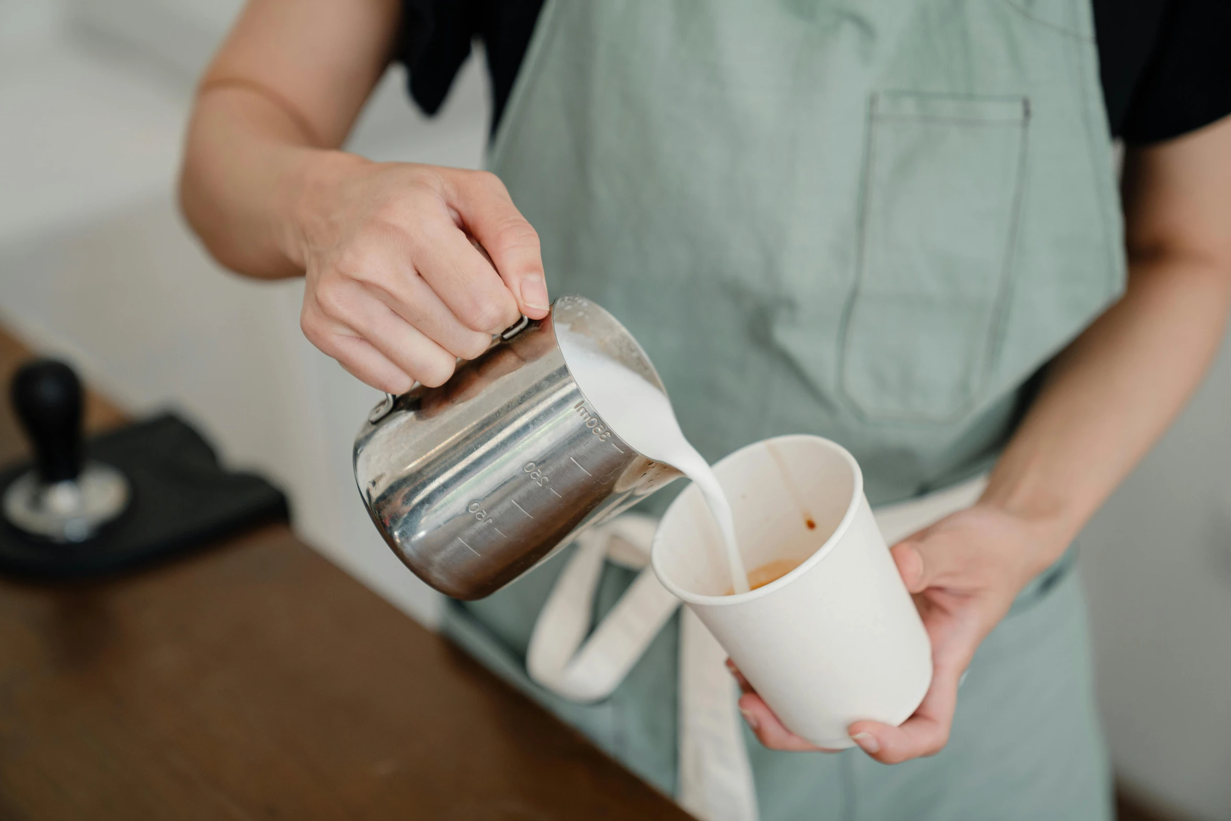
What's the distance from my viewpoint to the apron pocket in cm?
64.5 centimeters
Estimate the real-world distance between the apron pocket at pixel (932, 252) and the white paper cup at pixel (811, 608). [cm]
21.6 centimeters
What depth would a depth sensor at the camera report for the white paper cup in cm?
48.9 centimeters
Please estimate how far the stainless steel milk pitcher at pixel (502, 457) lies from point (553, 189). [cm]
22.1 centimeters
